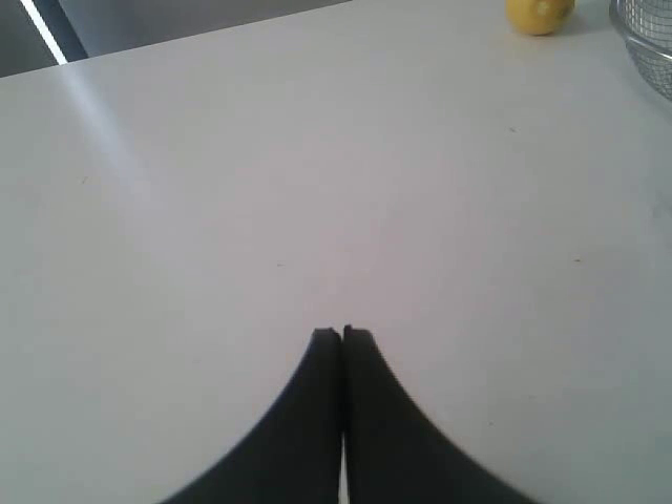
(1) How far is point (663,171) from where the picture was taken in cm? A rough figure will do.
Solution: 32
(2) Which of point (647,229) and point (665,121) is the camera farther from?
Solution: point (665,121)
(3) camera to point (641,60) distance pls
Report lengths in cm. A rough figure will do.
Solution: 34
